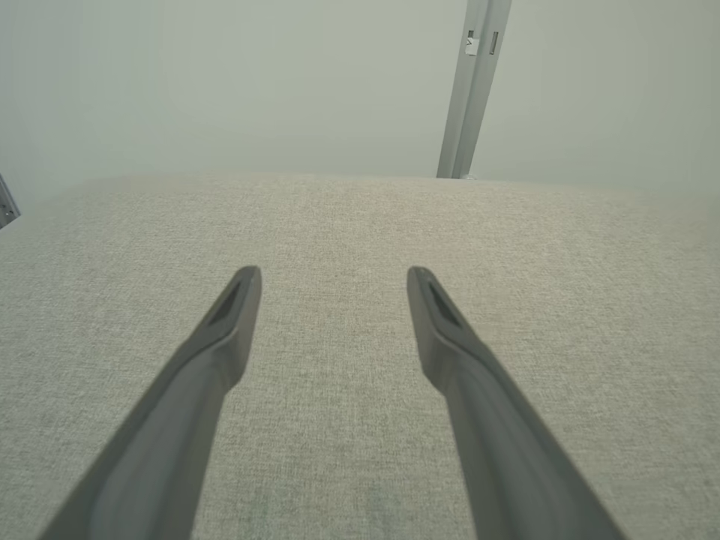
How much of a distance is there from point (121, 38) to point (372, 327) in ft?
2.101

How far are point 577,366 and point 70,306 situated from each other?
0.309m

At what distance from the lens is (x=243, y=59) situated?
1.891 ft

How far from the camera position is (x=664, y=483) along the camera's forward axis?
6.65 inches

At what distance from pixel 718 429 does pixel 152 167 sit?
80.9 cm

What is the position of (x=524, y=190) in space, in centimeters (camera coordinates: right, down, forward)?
(17.2, -8.4, 39.8)

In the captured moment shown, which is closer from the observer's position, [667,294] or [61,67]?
[667,294]

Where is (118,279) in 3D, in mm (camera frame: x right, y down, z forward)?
(-169, 7, 241)

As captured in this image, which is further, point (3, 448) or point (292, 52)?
point (292, 52)

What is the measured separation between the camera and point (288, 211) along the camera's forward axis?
1.079 ft

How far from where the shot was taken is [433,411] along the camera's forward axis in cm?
18.8

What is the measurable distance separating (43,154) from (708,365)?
950mm

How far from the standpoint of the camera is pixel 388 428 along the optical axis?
17.9cm

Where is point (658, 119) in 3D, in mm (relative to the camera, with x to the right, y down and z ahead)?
(573, -289, 726)

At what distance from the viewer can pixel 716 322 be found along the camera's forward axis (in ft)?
0.823

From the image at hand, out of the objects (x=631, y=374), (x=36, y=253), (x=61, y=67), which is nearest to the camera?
(x=631, y=374)

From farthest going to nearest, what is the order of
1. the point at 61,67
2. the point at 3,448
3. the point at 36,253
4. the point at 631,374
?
the point at 61,67 → the point at 36,253 → the point at 631,374 → the point at 3,448

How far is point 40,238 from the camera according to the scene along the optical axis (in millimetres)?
278

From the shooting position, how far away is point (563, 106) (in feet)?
2.269

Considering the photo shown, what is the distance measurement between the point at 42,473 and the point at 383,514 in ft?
0.492

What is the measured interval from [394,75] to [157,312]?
1.887 feet

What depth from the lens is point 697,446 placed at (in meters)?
0.184

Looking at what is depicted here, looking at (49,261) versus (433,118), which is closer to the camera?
(49,261)
